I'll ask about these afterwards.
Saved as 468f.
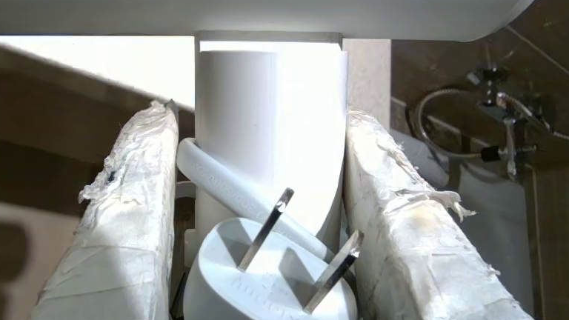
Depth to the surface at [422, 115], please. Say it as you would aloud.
ninety-nine centimetres
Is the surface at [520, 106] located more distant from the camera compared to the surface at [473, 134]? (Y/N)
N
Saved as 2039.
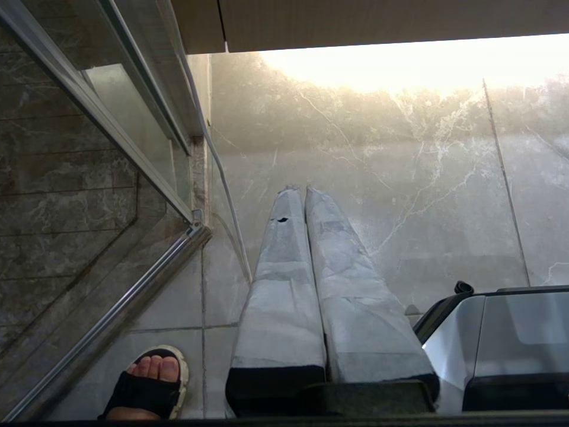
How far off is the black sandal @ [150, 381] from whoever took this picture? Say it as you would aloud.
forty-seven centimetres
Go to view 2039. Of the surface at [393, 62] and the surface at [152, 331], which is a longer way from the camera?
the surface at [393, 62]
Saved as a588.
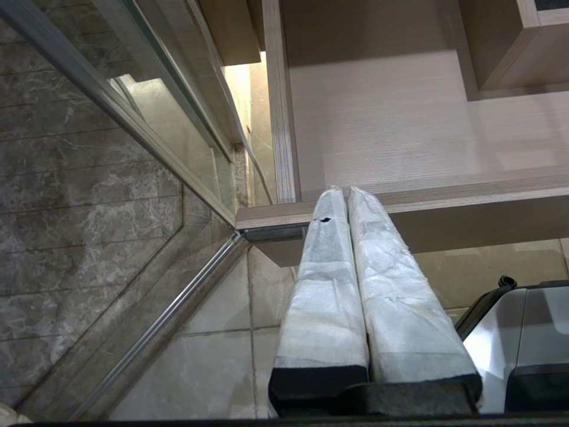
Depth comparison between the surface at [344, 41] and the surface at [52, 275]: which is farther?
the surface at [52, 275]
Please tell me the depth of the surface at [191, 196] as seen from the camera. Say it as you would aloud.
sixty-two centimetres
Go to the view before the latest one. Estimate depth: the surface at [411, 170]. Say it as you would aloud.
sixty-three centimetres
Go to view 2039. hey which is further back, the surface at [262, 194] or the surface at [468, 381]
the surface at [262, 194]
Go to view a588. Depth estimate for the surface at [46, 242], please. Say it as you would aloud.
sixty centimetres
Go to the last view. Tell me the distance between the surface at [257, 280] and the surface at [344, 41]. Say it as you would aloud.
thirty-five centimetres
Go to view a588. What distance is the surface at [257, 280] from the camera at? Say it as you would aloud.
fifty-nine centimetres
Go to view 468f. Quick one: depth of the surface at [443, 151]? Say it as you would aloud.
ninety-eight centimetres
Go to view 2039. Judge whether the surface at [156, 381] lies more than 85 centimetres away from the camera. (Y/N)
N
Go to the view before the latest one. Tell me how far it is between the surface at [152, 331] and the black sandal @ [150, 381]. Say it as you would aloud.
eight centimetres
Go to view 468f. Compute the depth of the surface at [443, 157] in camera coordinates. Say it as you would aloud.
ninety-eight centimetres
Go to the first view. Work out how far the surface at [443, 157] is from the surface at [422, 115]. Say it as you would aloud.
nine centimetres
